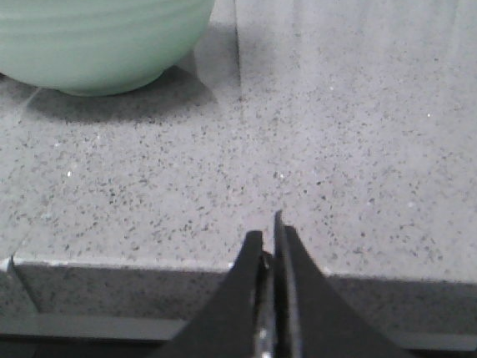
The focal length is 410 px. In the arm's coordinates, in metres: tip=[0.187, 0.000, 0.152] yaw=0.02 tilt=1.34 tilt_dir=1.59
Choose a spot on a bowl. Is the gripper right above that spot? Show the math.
Bowl: pixel (95, 26)
Going straight down, the gripper lands at: (279, 352)
Offset right in the image ~ -0.092 m
Offset up in the image ~ 0.143 m
Image right, in the arm's axes = (cos(yaw), sin(yaw)) = (cos(0.02), sin(0.02)) = (1.000, 0.020)
Image up, in the arm's axes = (-sin(yaw), cos(yaw)) = (-0.020, 1.000)
Move = offset right * image right + offset up * image up = -0.092 * (1.000, 0.020) + 0.143 * (-0.020, 1.000) = (-0.095, 0.141) m
Target = tip + move = (0.187, 0.000) + (-0.095, 0.141) = (0.092, 0.141) m
Distance to move = sqrt((-0.095)**2 + 0.141**2) = 0.170 m
Lined up (within 0.02 m)? 0.170 >= 0.02, so no
